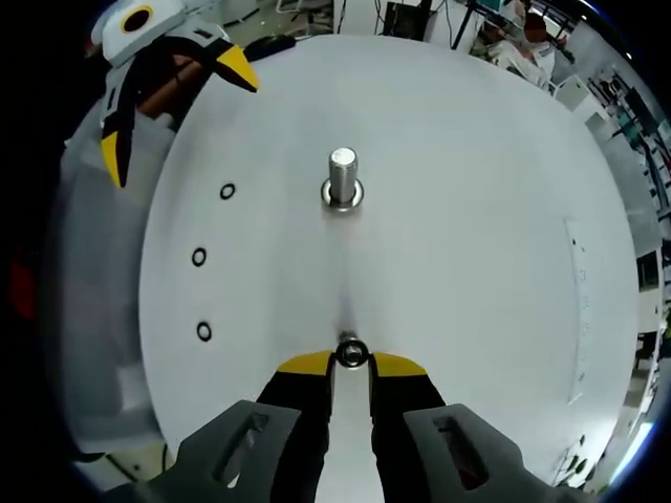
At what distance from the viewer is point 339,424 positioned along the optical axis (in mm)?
152

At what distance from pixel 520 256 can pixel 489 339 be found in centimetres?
9.8

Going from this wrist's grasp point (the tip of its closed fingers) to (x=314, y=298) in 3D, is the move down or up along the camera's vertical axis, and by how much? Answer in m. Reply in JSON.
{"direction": "up", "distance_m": 0.028}

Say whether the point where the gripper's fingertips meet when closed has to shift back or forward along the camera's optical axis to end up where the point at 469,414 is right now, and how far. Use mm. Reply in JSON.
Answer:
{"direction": "back", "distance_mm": 78}

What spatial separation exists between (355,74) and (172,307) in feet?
1.241

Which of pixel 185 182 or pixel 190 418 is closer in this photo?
pixel 190 418

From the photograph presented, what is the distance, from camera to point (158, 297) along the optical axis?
17.5 centimetres

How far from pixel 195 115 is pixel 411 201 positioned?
13.22 inches

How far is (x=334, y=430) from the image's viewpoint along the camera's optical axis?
151 millimetres

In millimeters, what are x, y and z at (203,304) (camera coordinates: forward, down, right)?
(175, 45, -129)

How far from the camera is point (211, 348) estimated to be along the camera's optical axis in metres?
0.166

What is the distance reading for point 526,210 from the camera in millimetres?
199

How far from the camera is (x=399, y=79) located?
9.66 inches

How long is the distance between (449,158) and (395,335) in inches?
7.61

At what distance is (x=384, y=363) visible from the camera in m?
0.092

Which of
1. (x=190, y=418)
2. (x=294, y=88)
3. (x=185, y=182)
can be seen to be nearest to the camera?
(x=190, y=418)

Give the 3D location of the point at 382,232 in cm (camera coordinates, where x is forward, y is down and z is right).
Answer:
(19.0, -2.1, 3.4)

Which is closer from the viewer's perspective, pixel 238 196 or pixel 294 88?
pixel 238 196

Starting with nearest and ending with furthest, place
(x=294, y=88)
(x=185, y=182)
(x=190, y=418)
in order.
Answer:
(x=190, y=418) < (x=185, y=182) < (x=294, y=88)

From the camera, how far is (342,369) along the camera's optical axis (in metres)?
0.164

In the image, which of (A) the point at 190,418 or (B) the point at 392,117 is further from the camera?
(B) the point at 392,117

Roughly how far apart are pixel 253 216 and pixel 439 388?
23.2 centimetres

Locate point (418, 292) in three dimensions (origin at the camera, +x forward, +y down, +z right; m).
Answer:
(0.178, 0.031, 0.064)

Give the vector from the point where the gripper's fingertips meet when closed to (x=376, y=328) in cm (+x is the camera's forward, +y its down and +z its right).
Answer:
(4.6, -0.4, 2.3)

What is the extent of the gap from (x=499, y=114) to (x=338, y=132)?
0.279 m

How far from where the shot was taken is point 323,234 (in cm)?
18.9

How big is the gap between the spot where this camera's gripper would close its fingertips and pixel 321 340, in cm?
4.9
